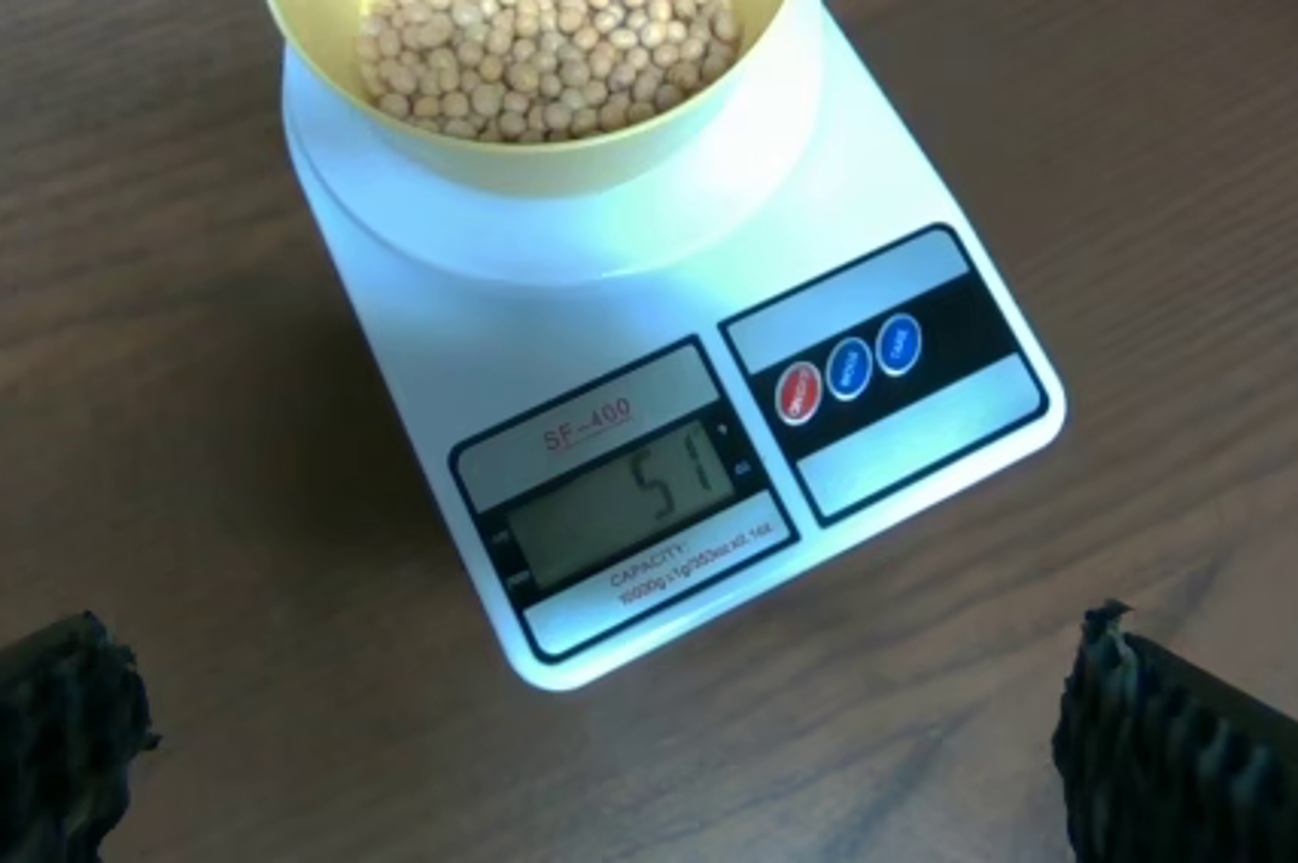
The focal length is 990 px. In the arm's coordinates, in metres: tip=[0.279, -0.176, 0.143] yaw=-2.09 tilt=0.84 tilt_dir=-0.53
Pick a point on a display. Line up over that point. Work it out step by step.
Display: at (633, 508)
Spot straight below the gripper: (601, 719)
Error right in the image ≈ 0.008 m
Error up in the image ≈ 0.047 m
Image right, in the arm's axes = (cos(yaw), sin(yaw)) = (cos(-2.09), sin(-2.09)) = (-0.496, -0.868)
Image up, in the arm's axes = (-sin(yaw), cos(yaw)) = (0.868, -0.496)
Move = error right × image right + error up × image up = 0.008 × (-0.496, -0.868) + 0.047 × (0.868, -0.496) = (0.037, -0.030) m
New position = tip + move = (0.279, -0.176) + (0.037, -0.030) = (0.316, -0.206) m
Distance to move = √(0.037² + (-0.030)²) = 0.048 m
Already lined up (within 0.02 m)? 0.048 ≥ 0.02, so no
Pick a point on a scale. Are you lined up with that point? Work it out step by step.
Scale: at (402, 341)
Spot straight below the gripper: (601, 719)
Error right in the image ≈ -0.049 m
Error up in the image ≈ 0.086 m
Image right, in the arm's axes = (cos(yaw), sin(yaw)) = (cos(-2.09), sin(-2.09)) = (-0.496, -0.868)
Image up, in the arm's axes = (-sin(yaw), cos(yaw)) = (0.868, -0.496)
Move = error right × image right + error up × image up = -0.049 × (-0.496, -0.868) + 0.086 × (0.868, -0.496) = (0.099, 0.000) m
New position = tip + move = (0.279, -0.176) + (0.099, 0.000) = (0.378, -0.176) m
Distance to move = √(0.099² + 0.000²) = 0.099 m
Lined up (within 0.02 m)? 0.099 ≥ 0.02, so no
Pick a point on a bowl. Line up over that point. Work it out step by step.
Bowl: at (770, 19)
Spot straight below the gripper: (601, 719)
Error right in the image ≈ 0.034 m
Error up in the image ≈ 0.137 m
Image right, in the arm's axes = (cos(yaw), sin(yaw)) = (cos(-2.09), sin(-2.09)) = (-0.496, -0.868)
Image up, in the arm's axes = (-sin(yaw), cos(yaw)) = (0.868, -0.496)
Move = error right × image right + error up × image up = 0.034 × (-0.496, -0.868) + 0.137 × (0.868, -0.496) = (0.102, -0.097) m
New position = tip + move = (0.279, -0.176) + (0.102, -0.097) = (0.381, -0.273) m
Distance to move = √(0.102² + (-0.097)²) = 0.141 m
Already lined up (within 0.02 m)? 0.141 ≥ 0.02, so no
